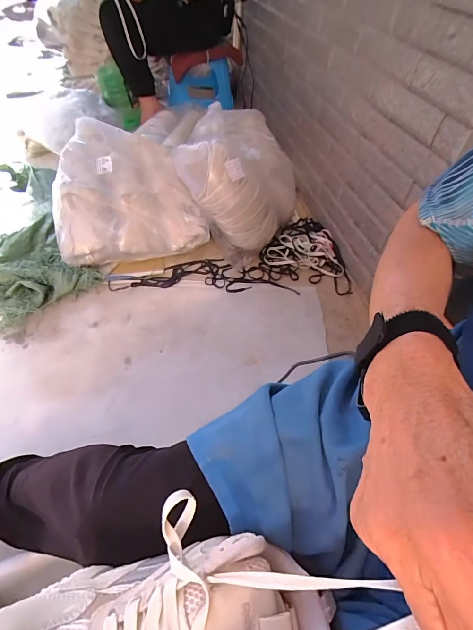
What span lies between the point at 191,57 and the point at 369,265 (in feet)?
4.448

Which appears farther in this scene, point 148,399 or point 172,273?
point 172,273

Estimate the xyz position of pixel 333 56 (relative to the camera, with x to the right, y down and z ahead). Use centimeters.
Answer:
(26.2, -69.9, 90.5)

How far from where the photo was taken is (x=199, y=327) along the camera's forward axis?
2.913 feet

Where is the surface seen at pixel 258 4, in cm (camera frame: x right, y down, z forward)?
(10.2, -144.0, 155.8)

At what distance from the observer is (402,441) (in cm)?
15.7

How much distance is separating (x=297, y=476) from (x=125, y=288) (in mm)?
789

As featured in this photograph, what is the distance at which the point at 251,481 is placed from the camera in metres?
0.289

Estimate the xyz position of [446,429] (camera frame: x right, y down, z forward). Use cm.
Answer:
(9.2, 5.0, 14.9)

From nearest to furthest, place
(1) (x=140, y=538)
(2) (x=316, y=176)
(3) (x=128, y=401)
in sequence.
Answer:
1. (1) (x=140, y=538)
2. (3) (x=128, y=401)
3. (2) (x=316, y=176)

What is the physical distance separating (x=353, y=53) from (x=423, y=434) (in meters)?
1.026

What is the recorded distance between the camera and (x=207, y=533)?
28.1cm

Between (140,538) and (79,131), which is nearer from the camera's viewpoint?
(140,538)

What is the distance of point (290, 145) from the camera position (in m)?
1.334

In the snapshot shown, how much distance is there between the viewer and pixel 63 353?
82.2 cm

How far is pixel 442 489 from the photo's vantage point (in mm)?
131

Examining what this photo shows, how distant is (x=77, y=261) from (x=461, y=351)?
94.9cm

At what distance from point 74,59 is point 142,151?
968 mm

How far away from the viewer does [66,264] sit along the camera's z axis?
969 mm

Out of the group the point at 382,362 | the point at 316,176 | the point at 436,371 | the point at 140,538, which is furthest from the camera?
the point at 316,176

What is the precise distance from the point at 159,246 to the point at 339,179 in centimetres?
57.9

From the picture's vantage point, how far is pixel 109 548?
28.9cm

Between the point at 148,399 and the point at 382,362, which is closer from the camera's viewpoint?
the point at 382,362
